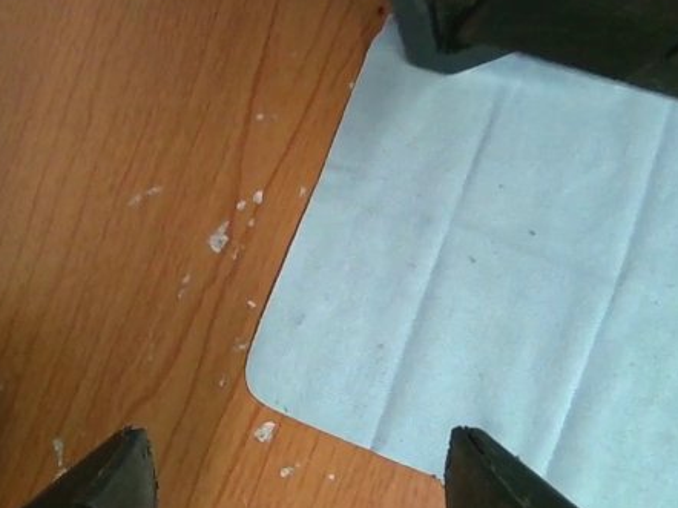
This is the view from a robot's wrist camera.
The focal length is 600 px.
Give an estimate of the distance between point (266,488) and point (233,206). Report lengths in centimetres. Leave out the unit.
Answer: 8.0
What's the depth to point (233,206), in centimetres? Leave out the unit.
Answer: 17.4
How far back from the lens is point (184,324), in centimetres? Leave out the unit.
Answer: 17.0
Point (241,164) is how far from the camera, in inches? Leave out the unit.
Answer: 6.9
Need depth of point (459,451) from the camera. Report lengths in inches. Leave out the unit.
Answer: 3.5
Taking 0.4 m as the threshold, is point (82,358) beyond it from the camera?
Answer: no
